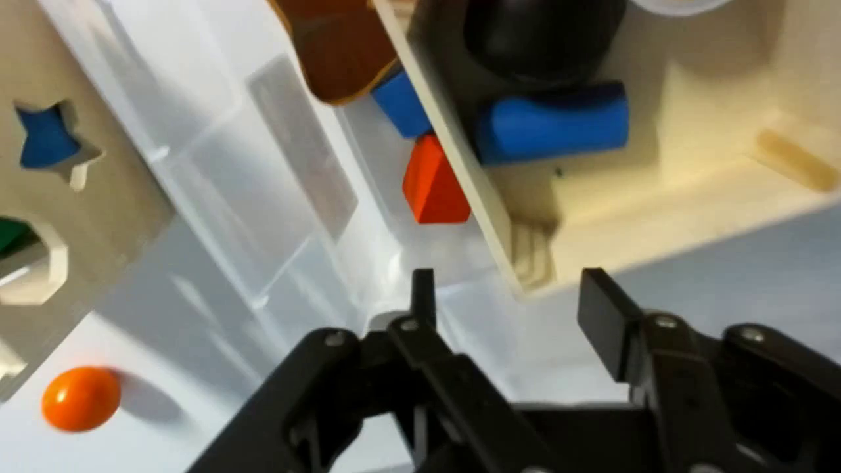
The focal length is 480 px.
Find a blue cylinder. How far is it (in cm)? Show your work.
Pixel: (533, 129)
Opposite edges: (476, 136), (629, 113)
Span in the image = sqrt((629 - 476)^2 + (136 - 113)^2) = 155 px
Actual span: about 6.9 cm
Distance from the camera = focal length * actual span / span in the image = 480 * 6.9 / 155 = 21.4 cm
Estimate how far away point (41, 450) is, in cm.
46.5
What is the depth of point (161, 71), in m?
0.26
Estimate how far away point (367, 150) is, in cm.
26.3
